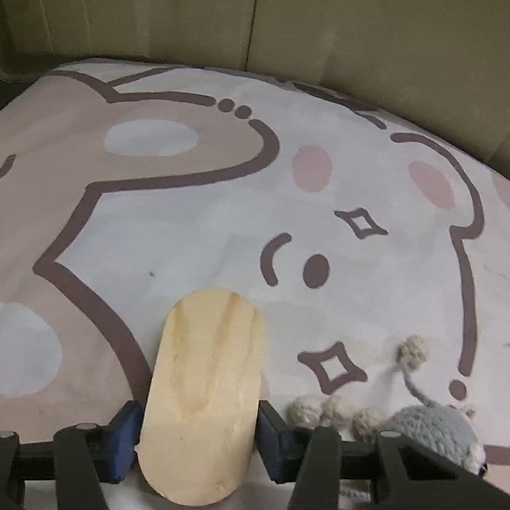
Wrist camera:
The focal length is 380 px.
Q: How much jaw opening does the wood block near x=194, y=449 require?
A: 0.038 m.
Q: Tell me the distance from the viewpoint to the wood block near x=194, y=449.
A: 0.122 m.
